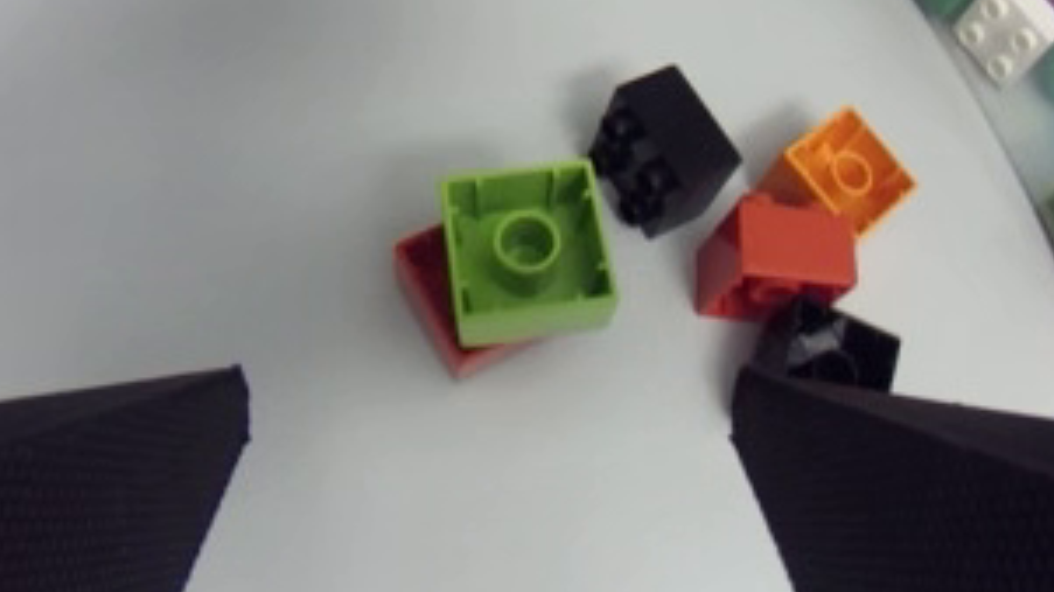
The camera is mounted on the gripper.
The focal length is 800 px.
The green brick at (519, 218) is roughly 1.3 inches across.
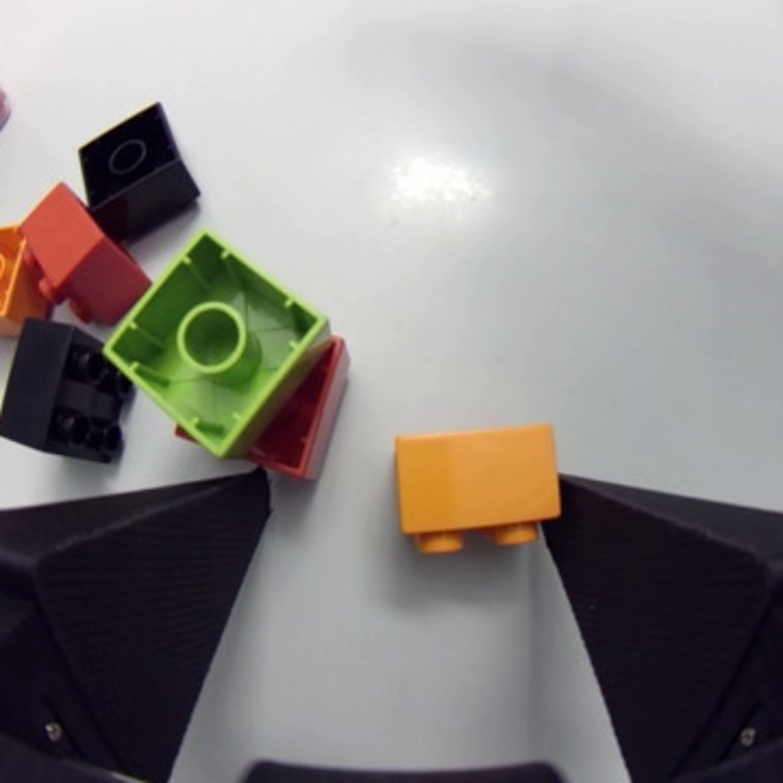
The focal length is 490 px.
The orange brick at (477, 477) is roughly 0.8 inches across.
